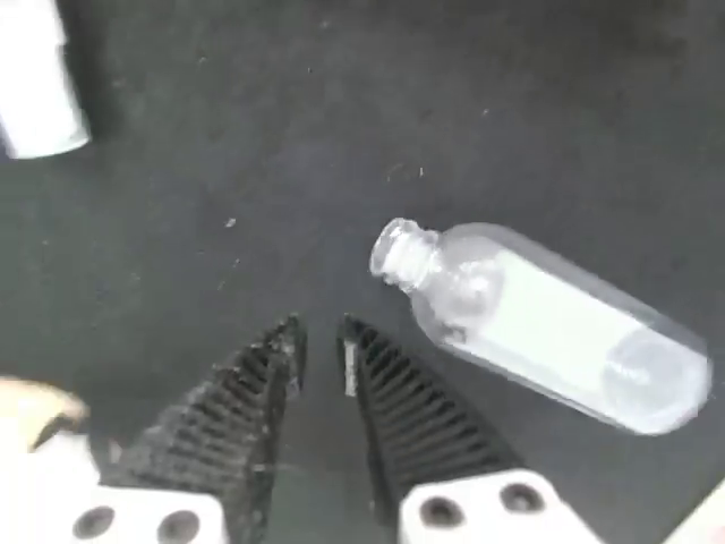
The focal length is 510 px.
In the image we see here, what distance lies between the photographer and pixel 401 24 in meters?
0.148

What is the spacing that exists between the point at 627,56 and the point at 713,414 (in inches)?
6.24

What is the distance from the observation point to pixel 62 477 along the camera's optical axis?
193 millimetres

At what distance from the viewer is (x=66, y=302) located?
0.169 metres

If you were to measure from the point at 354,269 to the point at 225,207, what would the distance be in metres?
0.047

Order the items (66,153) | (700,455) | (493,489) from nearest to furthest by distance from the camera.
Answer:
(493,489), (66,153), (700,455)

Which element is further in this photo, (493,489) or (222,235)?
(222,235)

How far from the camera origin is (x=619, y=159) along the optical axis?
0.172 m

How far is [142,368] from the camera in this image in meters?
0.182

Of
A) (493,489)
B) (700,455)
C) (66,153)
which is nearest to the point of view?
(493,489)

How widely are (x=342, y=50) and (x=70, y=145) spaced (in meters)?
0.081

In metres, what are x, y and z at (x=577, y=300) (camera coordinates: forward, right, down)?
(0.176, 0.075, 0.012)

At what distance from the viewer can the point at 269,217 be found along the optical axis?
16.6 centimetres

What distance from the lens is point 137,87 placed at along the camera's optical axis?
0.478ft

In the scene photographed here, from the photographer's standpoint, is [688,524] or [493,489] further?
[688,524]

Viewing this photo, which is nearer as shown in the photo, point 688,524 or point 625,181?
point 625,181

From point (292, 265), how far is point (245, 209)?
25 mm

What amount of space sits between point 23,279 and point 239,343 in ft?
0.233

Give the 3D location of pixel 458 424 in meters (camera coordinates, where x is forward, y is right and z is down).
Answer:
(0.095, 0.019, 0.029)

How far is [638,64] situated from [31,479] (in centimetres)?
25.6

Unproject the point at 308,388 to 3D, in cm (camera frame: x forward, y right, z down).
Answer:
(19.3, -1.8, 4.6)

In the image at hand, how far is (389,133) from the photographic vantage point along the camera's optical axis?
0.525 feet

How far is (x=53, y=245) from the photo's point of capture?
161mm
